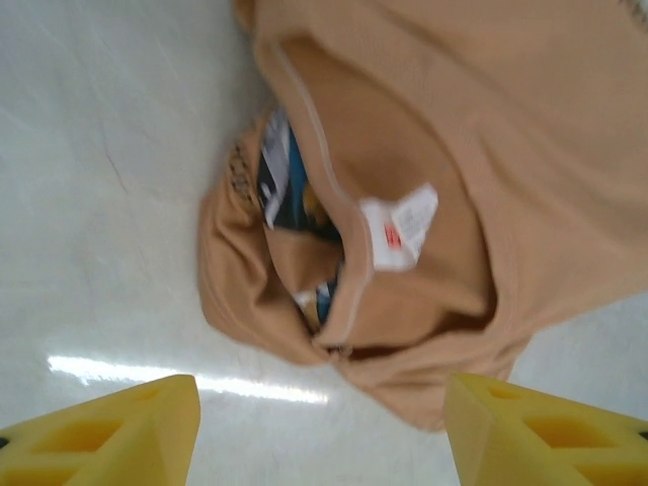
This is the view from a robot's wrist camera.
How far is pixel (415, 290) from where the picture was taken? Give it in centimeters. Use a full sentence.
The estimated depth of pixel (415, 290) from the camera is 16.3 centimeters.
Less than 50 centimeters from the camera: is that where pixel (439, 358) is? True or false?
true
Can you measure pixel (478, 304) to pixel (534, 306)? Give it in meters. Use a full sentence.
A straight line from pixel (478, 304) to pixel (534, 306) would be 0.032 meters long.
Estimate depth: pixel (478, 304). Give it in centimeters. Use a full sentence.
The z-distance from the camera to pixel (478, 304) is 17.3 centimeters.
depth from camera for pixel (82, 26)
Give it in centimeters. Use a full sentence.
From the lens, pixel (82, 26) is about 16.0 centimeters away.
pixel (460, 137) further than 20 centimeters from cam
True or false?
false
